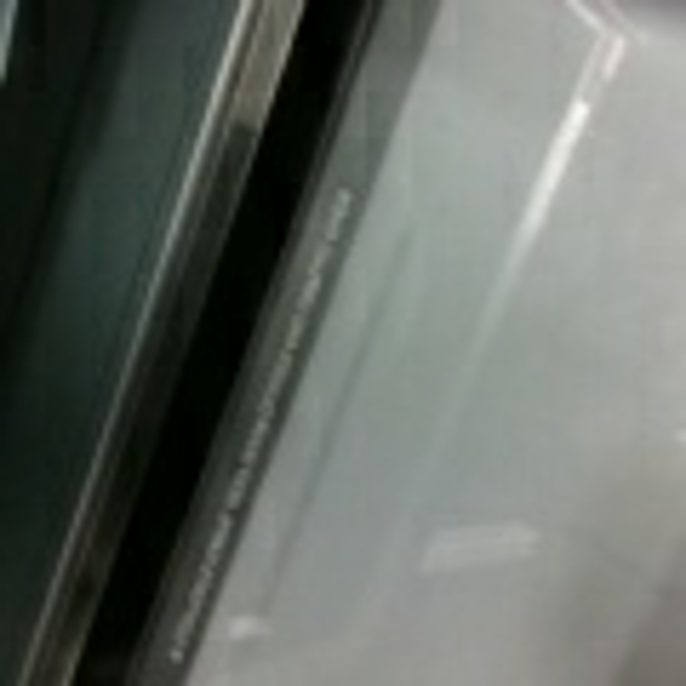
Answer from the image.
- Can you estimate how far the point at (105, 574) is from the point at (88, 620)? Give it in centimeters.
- Straight line: 1.5 centimeters.
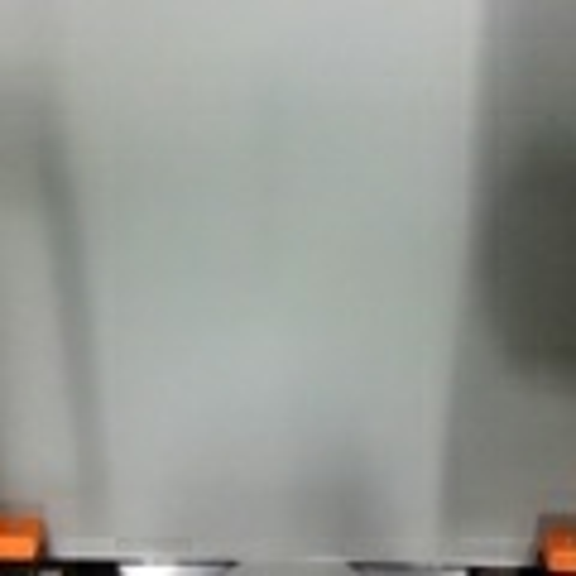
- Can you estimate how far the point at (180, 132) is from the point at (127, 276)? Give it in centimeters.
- Straight line: 7.0 centimeters.
